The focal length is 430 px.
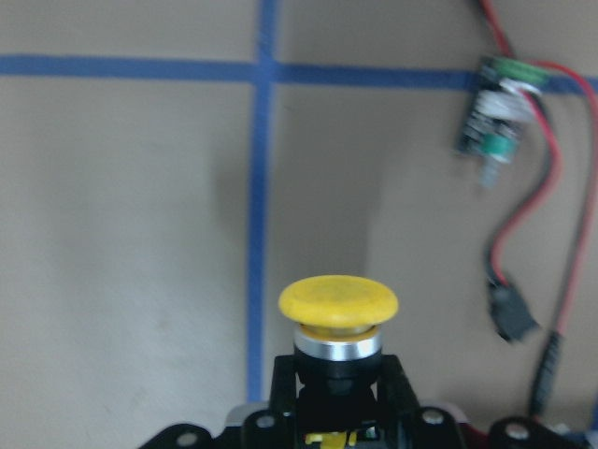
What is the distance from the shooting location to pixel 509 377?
0.284m

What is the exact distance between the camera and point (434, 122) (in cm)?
23.1

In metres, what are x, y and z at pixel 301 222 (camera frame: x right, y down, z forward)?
(0.000, -0.002, 0.239)

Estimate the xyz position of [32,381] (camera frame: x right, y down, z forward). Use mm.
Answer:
(-155, 89, 249)

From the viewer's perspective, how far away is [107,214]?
0.226 metres

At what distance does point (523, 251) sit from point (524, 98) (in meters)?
0.090

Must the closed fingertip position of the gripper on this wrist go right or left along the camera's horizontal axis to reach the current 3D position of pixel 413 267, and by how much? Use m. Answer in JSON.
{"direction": "right", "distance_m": 0.053}

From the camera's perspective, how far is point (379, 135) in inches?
9.05

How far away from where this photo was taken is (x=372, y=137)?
0.230 metres

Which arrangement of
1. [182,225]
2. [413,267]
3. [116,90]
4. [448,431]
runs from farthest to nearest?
[413,267], [182,225], [116,90], [448,431]

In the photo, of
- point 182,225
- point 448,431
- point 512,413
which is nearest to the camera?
point 448,431

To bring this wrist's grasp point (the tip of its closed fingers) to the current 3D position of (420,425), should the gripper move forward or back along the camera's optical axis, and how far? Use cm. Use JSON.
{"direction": "back", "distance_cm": 5.1}

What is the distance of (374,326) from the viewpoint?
0.493 ft

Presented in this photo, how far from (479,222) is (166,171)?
17.6cm

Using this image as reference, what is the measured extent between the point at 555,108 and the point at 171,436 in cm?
24.4

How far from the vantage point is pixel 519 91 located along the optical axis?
0.722 feet

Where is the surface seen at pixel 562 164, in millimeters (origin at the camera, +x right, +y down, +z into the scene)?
(149, -35, 246)

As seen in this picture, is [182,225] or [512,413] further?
[512,413]

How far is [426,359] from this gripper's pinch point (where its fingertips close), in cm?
13.4

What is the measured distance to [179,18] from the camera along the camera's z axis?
20.4cm

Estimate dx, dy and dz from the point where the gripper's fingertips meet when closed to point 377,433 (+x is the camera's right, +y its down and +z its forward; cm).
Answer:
(1.2, 0.8, -2.3)

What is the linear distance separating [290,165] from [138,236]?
89mm

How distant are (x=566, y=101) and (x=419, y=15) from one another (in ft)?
0.315

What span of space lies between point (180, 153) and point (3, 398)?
179 mm

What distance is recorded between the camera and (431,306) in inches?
10.35

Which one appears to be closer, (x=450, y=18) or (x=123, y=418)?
(x=450, y=18)

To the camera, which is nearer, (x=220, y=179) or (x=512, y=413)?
(x=220, y=179)
